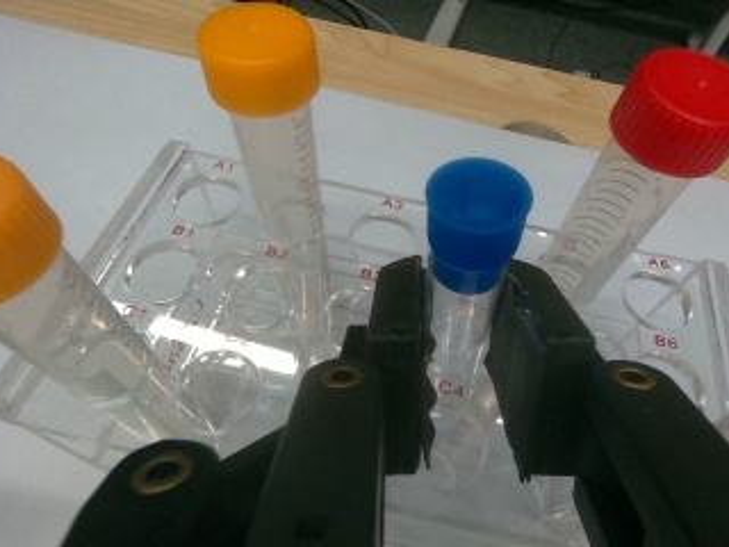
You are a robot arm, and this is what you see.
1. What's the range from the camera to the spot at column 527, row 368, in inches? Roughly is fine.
About 3 inches.
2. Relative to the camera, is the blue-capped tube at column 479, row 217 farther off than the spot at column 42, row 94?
No.
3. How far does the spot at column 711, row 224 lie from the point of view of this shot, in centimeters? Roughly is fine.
About 23 centimeters.
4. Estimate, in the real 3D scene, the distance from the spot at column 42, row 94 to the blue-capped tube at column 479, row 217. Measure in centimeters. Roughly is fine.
About 28 centimeters.
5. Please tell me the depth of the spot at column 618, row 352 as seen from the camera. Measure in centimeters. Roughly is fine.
About 11 centimeters.
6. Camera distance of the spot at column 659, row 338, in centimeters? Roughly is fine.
About 11 centimeters.
